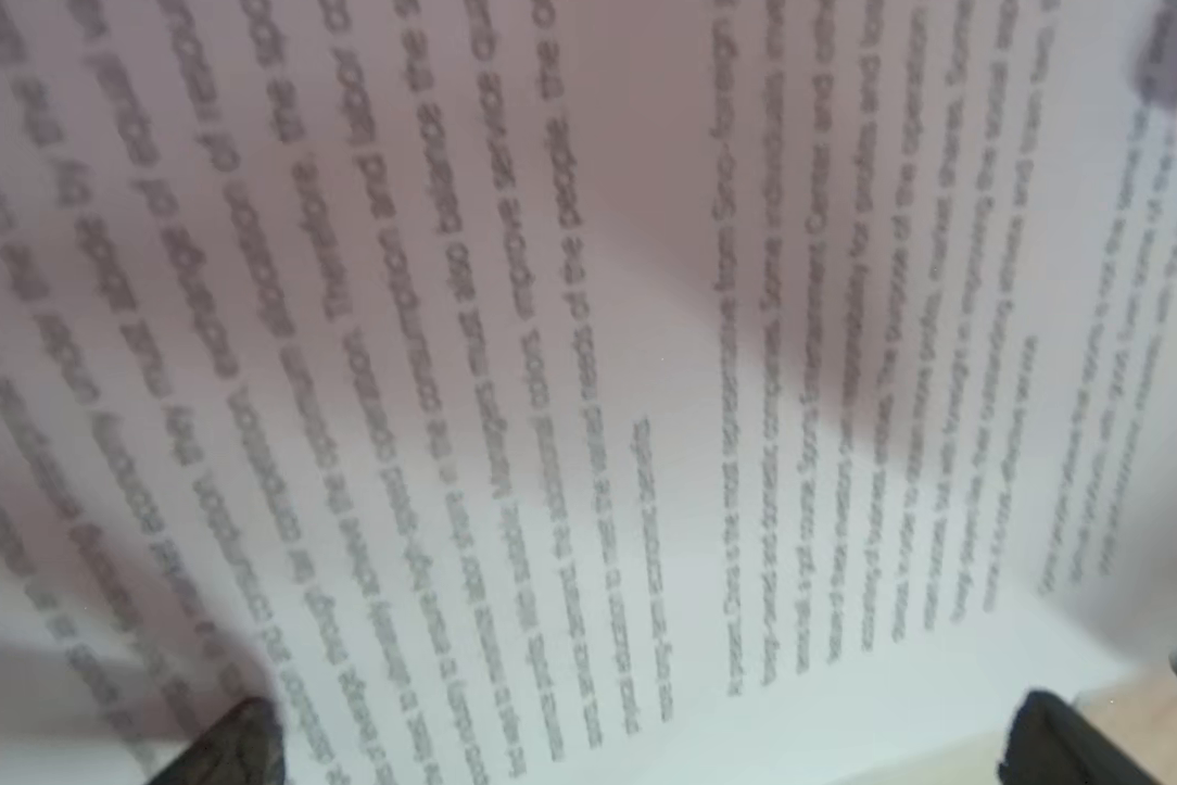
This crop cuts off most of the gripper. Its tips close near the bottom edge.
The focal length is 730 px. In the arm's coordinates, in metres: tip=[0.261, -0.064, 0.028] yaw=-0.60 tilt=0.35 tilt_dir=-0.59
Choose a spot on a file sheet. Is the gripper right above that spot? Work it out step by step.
File sheet: at (490, 141)
Where the gripper would land: (577, 625)
Error right in the image ≈ -0.007 m
Error up in the image ≈ 0.070 m
Image right, in the arm's axes = (cos(yaw), sin(yaw)) = (cos(-0.60), sin(-0.60)) = (0.825, -0.565)
Image up, in the arm's axes = (-sin(yaw), cos(yaw)) = (0.565, 0.825)
Move = error right * image right + error up * image up = -0.007 * (0.825, -0.565) + 0.070 * (0.565, 0.825) = (0.034, 0.062) m
Target = tip + move = (0.261, -0.064) + (0.034, 0.062) = (0.295, -0.002) m
Distance to move = sqrt(0.034^2 + 0.062^2) = 0.071 m
Lined up (within 0.02 m)? 0.071 >= 0.02, so no
